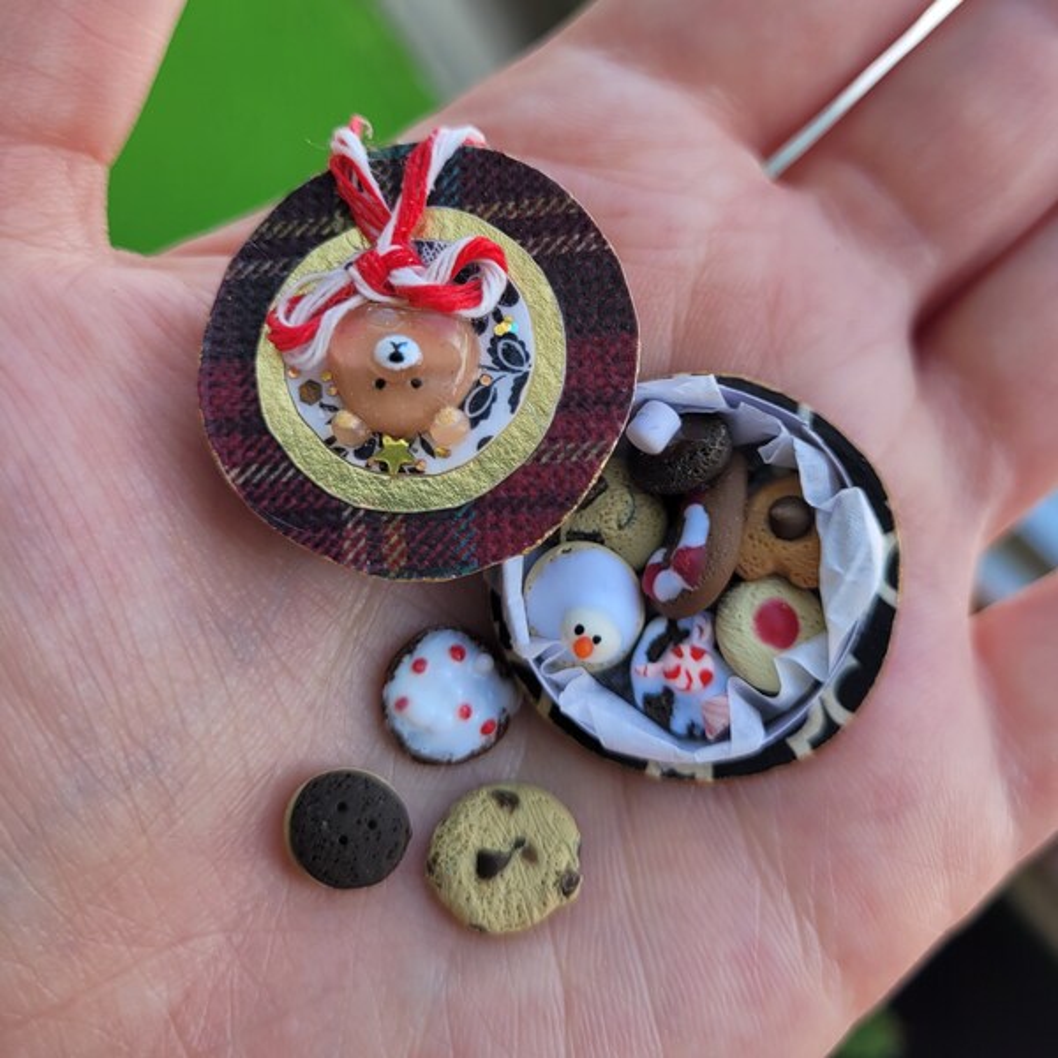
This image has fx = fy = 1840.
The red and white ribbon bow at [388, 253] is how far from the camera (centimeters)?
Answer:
Around 14.2 cm.
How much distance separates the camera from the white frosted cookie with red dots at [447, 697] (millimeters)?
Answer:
Around 151 mm.
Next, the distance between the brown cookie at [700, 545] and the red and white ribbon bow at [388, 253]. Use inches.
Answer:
Around 1.3 in.
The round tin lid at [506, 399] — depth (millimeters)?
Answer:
Around 144 mm.
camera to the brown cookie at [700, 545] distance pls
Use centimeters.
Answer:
Around 14.7 cm.
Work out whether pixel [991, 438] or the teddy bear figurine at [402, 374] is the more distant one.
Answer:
Pixel [991, 438].
